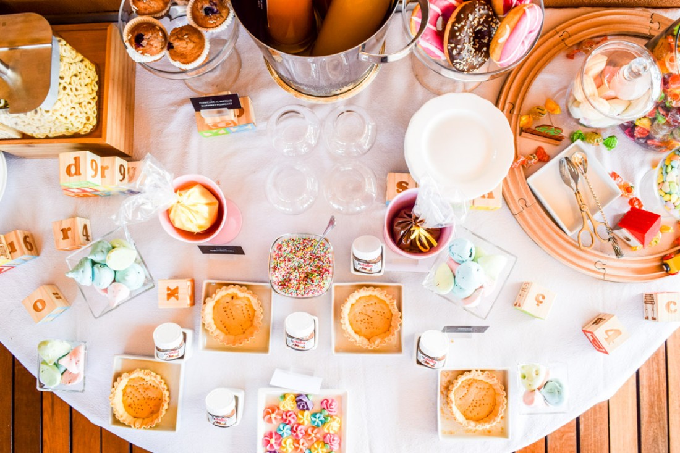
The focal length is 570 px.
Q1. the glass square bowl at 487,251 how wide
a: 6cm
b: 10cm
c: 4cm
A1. b

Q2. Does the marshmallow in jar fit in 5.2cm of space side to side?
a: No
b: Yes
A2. a

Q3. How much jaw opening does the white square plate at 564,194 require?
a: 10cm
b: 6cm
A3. a

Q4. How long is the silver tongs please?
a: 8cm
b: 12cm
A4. b

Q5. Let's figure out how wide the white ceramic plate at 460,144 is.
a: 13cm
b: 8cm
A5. a

